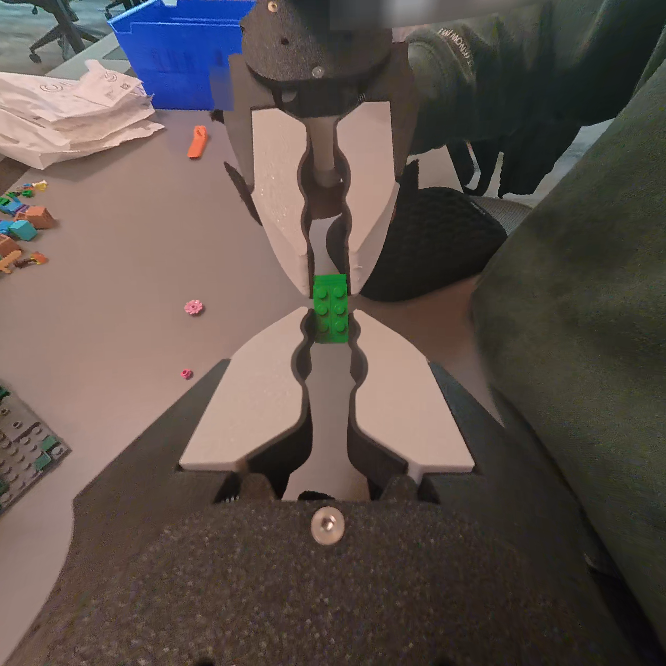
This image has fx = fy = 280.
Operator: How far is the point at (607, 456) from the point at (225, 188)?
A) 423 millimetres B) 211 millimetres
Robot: A)
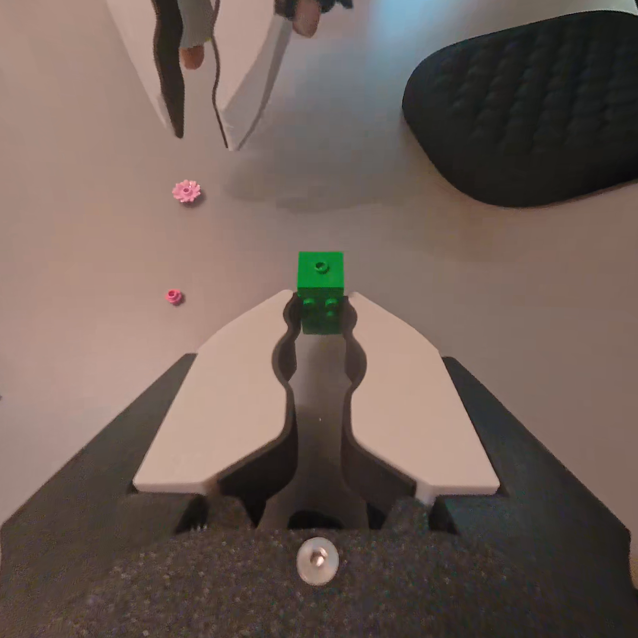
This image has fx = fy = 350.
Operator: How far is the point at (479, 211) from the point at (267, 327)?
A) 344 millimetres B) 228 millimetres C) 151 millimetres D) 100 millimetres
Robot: C)
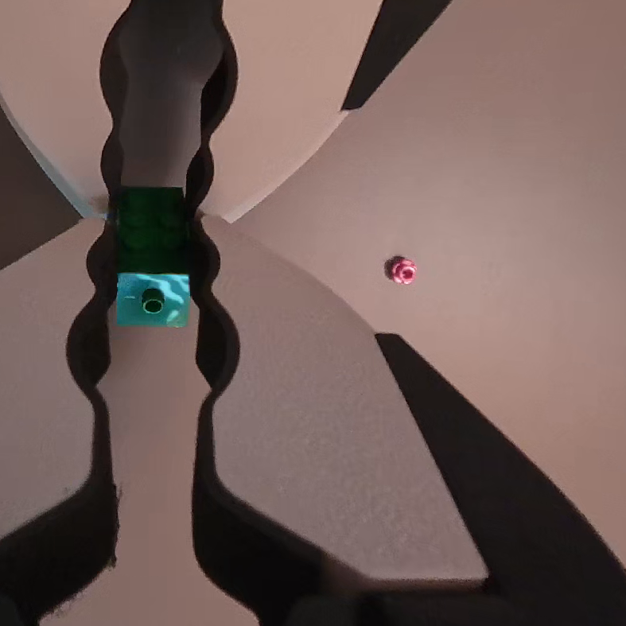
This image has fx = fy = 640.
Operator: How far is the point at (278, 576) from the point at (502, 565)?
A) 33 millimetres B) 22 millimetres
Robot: B)
